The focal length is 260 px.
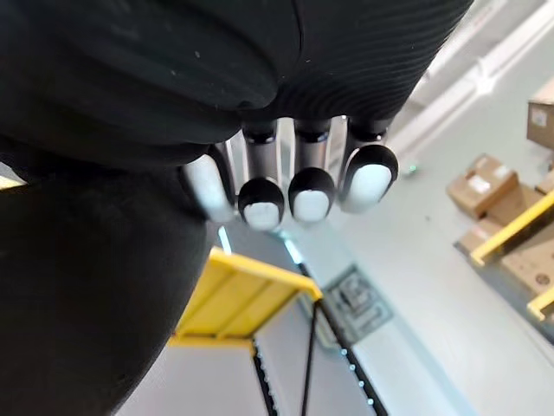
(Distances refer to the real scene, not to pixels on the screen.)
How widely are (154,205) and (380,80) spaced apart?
78 millimetres

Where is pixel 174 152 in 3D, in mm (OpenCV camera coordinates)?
(-26, -18, 71)

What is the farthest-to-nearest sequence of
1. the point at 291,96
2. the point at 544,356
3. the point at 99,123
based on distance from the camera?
the point at 544,356 → the point at 291,96 → the point at 99,123

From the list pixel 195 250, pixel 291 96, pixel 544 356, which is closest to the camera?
pixel 291 96

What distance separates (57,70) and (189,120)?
0.079 feet

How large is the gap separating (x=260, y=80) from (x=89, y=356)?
0.09 meters

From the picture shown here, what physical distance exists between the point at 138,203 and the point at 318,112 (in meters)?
0.07

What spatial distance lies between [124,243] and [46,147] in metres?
0.03

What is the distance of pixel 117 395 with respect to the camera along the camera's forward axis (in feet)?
0.26

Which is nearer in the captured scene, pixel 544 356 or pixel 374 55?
pixel 374 55

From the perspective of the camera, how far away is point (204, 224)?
4.29 inches

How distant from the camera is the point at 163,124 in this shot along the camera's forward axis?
0.06 m

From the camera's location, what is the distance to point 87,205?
7.2 cm

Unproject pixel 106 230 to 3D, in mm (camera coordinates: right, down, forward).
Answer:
(-46, 4, 73)

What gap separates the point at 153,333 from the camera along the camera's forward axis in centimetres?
8.2

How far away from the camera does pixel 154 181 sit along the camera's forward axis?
89 mm

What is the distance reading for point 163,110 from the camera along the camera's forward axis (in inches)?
2.21

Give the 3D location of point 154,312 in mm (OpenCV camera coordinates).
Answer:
(-35, 29, 80)

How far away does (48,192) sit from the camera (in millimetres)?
72

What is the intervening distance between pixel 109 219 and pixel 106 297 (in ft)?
0.07

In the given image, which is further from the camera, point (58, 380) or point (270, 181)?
point (270, 181)

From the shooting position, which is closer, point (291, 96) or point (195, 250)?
point (291, 96)

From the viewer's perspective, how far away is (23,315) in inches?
2.63
